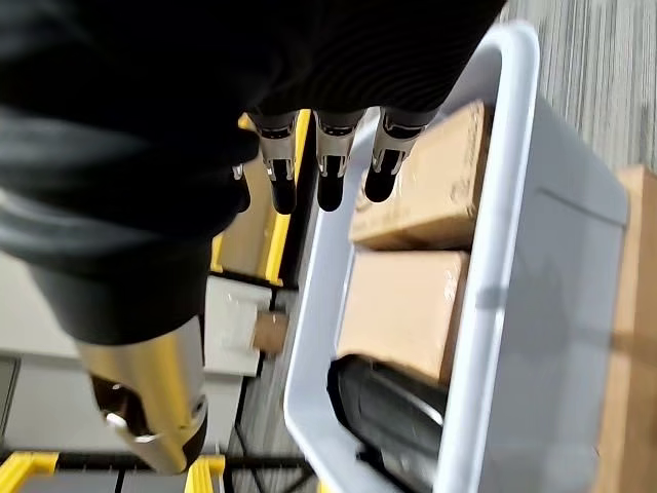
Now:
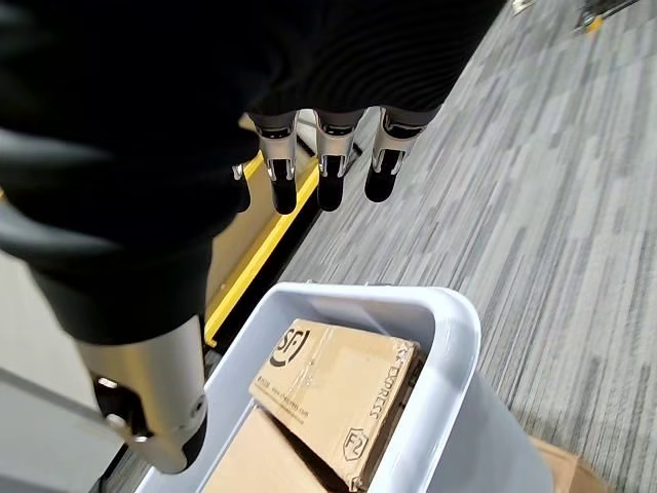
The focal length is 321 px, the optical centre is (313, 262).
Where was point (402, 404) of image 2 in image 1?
[486, 148]
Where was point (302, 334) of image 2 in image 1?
hidden
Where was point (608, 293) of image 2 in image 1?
[639, 45]
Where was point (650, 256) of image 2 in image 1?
out of view
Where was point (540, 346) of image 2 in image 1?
[590, 124]
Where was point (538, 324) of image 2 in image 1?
[583, 105]
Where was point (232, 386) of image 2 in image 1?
[334, 246]
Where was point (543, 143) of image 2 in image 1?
out of view
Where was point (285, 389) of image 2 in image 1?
[382, 213]
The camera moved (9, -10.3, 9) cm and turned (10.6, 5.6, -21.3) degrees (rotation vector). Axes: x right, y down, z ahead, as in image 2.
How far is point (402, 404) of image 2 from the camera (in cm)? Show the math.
Match in image 1: (486, 148)
Lens distortion: small
Corrected for the turn = (486, 148) rotated by (-10.6, -5.6, 21.3) degrees = (460, 273)
Disparity in y = 273 - 404 = -131 px
Pixels from centre = 273 - 262 = 11 px
Depth = (focal length · move down - pixels from centre · move ahead) / disparity = (321 · (-10.3) - 11 · 9) / (-131) = (-3306.3 - 99) / (-131) = -3405.3 / (-131) = 26.0 cm
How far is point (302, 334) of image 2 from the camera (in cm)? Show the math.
Match in image 1: hidden, so can't triangulate
Depth by eye ≈ 42.3 cm
